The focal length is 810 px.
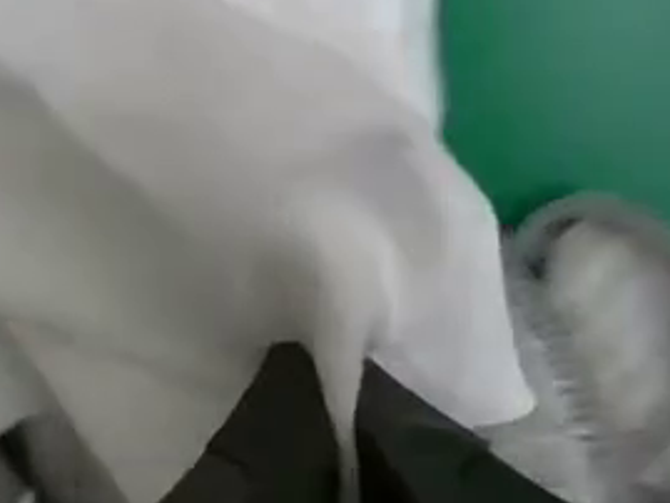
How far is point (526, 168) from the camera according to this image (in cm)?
14.9

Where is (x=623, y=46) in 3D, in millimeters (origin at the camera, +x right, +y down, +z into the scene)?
(48, -35, 143)

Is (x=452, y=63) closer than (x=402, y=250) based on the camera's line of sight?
No

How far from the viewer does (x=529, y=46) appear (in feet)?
0.470

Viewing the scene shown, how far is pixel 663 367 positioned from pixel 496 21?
64 mm

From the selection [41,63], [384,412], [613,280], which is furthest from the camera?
[613,280]

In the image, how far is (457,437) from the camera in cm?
8.0

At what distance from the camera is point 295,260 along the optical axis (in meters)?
0.107

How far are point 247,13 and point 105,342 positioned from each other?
0.172ft

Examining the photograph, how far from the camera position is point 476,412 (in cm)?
12.2

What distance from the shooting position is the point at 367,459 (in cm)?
8.0

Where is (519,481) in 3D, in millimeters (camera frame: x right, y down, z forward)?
(16, 20, 72)

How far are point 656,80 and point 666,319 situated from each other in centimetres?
4.1

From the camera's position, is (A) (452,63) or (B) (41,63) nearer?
(B) (41,63)

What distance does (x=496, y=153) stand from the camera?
14.8cm

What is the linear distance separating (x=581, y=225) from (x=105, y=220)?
7.8cm

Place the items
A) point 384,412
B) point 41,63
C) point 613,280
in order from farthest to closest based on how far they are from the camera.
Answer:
point 613,280
point 41,63
point 384,412

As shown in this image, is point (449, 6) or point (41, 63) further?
point (449, 6)

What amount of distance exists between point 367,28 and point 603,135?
0.050 meters

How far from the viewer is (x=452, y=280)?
0.118 meters

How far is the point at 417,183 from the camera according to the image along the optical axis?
11.6 centimetres

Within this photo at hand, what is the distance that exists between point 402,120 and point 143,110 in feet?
0.119

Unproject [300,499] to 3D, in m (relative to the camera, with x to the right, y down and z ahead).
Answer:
(-0.003, 0.020, 0.066)
